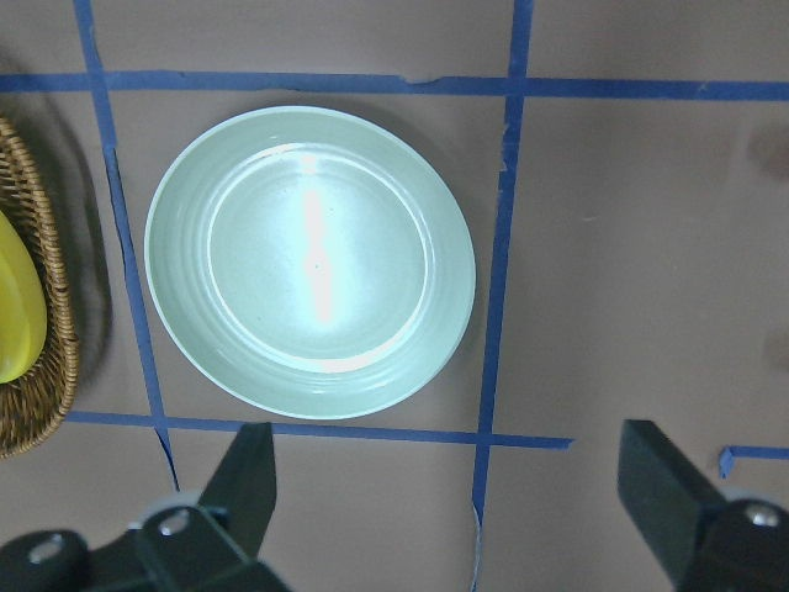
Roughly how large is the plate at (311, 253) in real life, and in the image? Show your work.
Physical size ≈ 19.5 cm
Edges: (146, 262), (474, 262)
Size in pixels = 474 - 146 = 328 px
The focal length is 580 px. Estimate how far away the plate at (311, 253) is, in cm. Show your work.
Depth = focal length × physical size / size in pixels = 580 × 19.5 / 328 = 34.5 cm
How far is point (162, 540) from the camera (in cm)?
9.4
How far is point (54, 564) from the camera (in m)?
0.089
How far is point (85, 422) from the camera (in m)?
0.429
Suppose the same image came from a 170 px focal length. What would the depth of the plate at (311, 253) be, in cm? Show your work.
Depth = focal length × physical size / size in pixels = 170 × 19.5 / 328 = 10.1 cm
